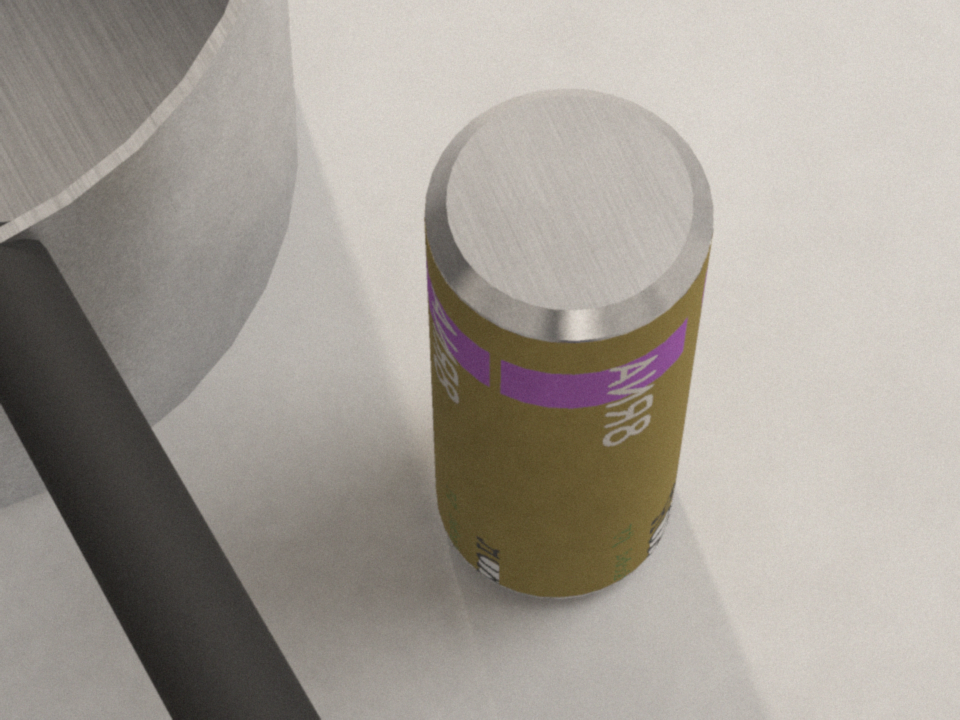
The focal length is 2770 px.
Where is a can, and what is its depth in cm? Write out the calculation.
Position in the image: (562, 335)
Endpoints: (429, 343), (696, 343)
Apparent size = 696 - 429 = 267 px
True size ~ 5.2 cm
Depth = focal length * true size / apparent size = 2770 * 5.2 / 267 = 53.9 cm
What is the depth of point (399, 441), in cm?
63.1
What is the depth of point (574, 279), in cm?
49.7
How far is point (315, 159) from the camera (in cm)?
66.4
